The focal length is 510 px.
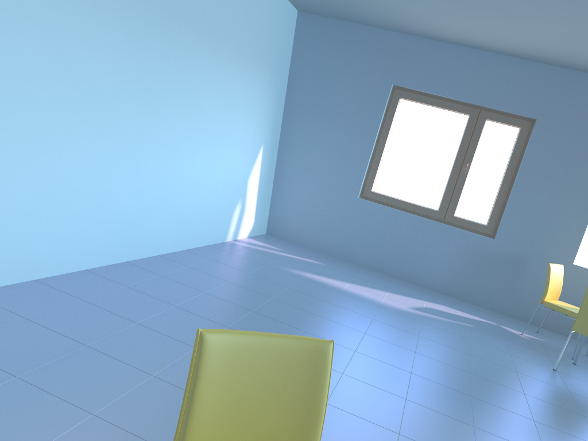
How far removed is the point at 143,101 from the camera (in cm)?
322

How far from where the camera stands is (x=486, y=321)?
4770mm

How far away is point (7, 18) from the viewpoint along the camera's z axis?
2.22 metres

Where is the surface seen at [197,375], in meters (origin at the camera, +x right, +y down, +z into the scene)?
(-0.20, 0.32, 1.07)

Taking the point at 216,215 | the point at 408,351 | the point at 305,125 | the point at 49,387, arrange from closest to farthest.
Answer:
the point at 49,387
the point at 408,351
the point at 216,215
the point at 305,125

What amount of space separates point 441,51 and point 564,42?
1.29 meters

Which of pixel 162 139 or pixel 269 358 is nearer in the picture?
pixel 269 358

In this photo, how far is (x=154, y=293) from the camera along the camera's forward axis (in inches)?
124

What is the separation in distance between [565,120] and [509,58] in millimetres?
817

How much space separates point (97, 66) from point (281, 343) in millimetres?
2215

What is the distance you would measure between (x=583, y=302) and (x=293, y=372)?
3.42 m

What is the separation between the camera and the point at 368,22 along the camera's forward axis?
17.4ft

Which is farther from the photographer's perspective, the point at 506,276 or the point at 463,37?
the point at 506,276

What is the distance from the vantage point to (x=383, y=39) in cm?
540

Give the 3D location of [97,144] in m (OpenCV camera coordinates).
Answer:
(-1.14, -0.44, 2.96)

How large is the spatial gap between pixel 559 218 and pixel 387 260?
1.75 metres

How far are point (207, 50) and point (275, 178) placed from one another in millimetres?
2192

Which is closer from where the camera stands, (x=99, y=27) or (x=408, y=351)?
(x=99, y=27)

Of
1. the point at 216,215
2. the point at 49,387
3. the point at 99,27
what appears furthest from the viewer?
the point at 216,215

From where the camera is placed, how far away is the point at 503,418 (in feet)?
9.10

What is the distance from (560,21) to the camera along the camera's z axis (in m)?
3.77

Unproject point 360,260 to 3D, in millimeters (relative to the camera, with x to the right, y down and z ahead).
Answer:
(740, 441, 5633)

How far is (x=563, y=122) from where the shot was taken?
4.96 metres
